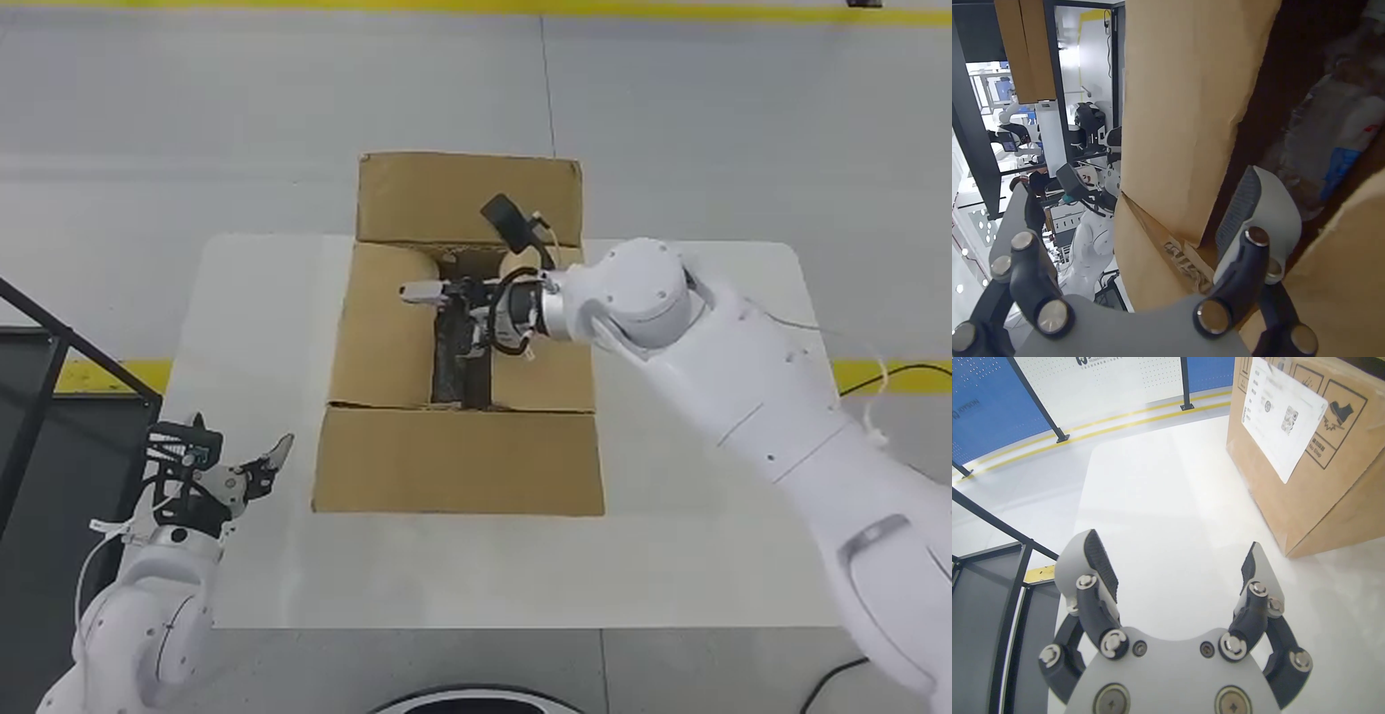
Comparing the surface at x=1136, y=41 with the surface at x=974, y=123, the object at greater depth is the surface at x=974, y=123.
The z-distance from the camera to the surface at x=1172, y=231 is 0.217m.
Between the surface at x=1033, y=315 and the surface at x=1135, y=203, the nearer to the camera turns out to be the surface at x=1033, y=315.
Of the surface at x=1144, y=242 and the surface at x=1262, y=205, the more remote from the camera is the surface at x=1144, y=242.
